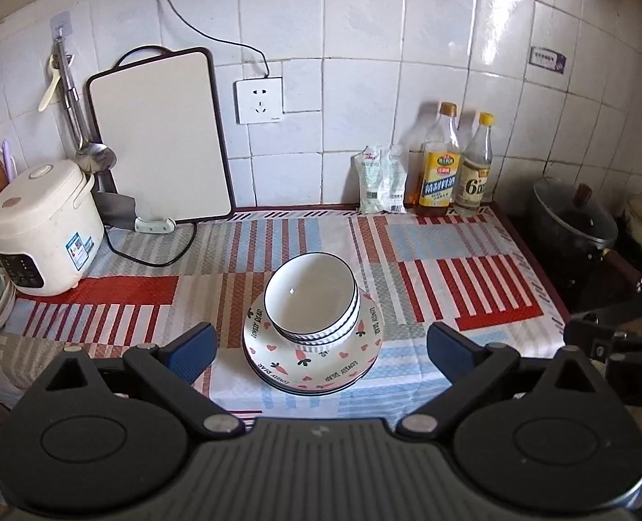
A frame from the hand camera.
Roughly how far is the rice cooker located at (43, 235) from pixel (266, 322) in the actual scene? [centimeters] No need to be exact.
44

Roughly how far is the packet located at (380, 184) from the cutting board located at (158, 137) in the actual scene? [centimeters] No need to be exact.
47

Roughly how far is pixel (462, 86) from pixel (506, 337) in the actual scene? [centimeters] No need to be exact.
50

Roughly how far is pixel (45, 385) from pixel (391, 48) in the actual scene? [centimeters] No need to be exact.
68

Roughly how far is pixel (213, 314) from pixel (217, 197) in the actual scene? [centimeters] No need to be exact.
27

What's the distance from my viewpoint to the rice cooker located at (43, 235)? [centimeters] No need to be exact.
45

